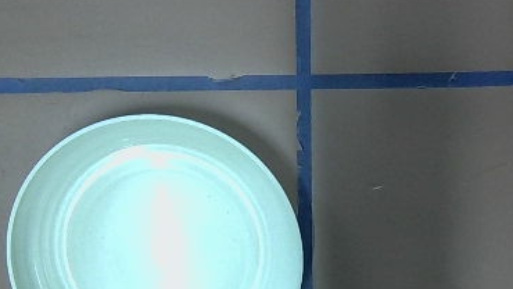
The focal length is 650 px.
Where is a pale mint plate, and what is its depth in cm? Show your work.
Pixel: (150, 223)
Opposite edges: (7, 232), (301, 272)
Span in the image = √((301 - 7)² + (272 - 232)²) = 297 px
Actual span ≈ 19.8 cm
Depth = focal length × actual span / span in the image = 650 × 19.8 / 297 = 43.3 cm
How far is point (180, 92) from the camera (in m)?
0.435
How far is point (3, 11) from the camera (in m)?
0.423
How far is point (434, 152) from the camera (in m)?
0.445
